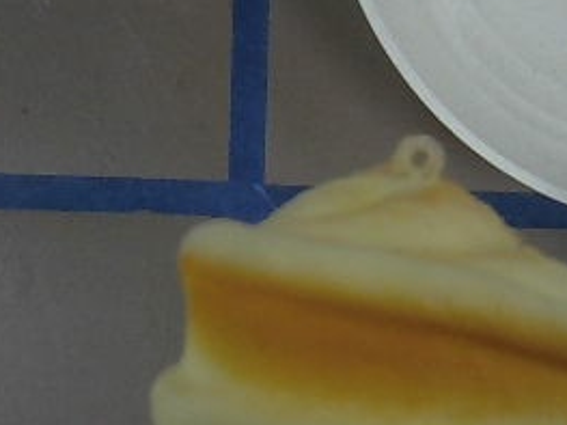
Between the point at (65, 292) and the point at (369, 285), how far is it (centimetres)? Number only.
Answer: 18.2
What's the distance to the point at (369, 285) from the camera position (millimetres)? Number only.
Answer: 121
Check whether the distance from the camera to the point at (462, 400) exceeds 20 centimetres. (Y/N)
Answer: N
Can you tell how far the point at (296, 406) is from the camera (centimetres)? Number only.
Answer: 12.0
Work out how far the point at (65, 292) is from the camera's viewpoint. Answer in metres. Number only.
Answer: 0.286
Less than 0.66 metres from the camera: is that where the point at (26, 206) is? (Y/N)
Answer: Y
